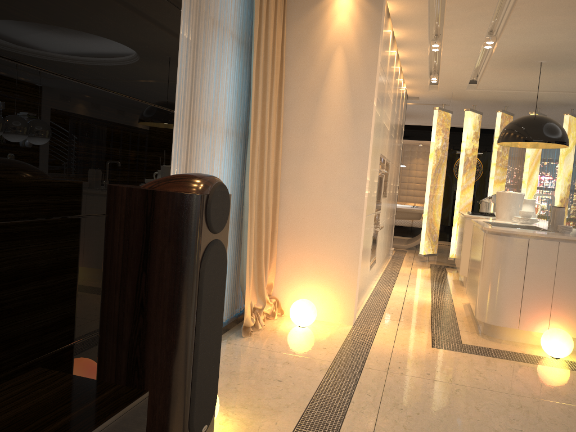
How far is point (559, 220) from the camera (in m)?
4.095
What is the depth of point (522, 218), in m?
5.166
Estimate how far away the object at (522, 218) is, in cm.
517.3
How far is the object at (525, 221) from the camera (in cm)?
517.6
